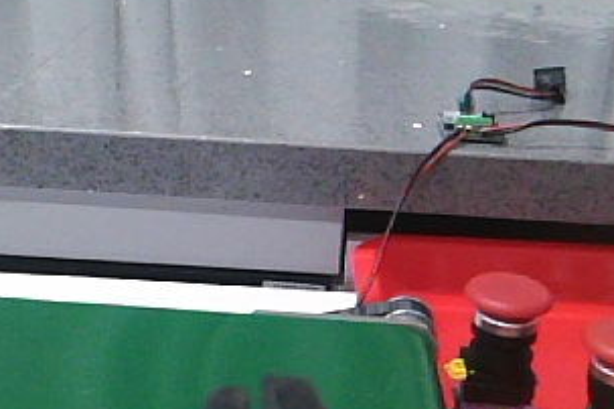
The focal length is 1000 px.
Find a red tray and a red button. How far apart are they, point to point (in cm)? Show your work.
Red tray: at (596, 282), depth ≈ 59.4 cm
Red button: at (511, 298), depth ≈ 43.7 cm
Difference in the image plane ≈ 9.2 cm
Depth difference = 59.4 − 43.7 = 15.7 cm
Total distance = √(difference in the image plane² + depth difference²) = √(9.2² + 15.7²) = 18.2 cm
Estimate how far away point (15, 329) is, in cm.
40.6
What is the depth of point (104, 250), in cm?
61.8
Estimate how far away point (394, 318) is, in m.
0.43
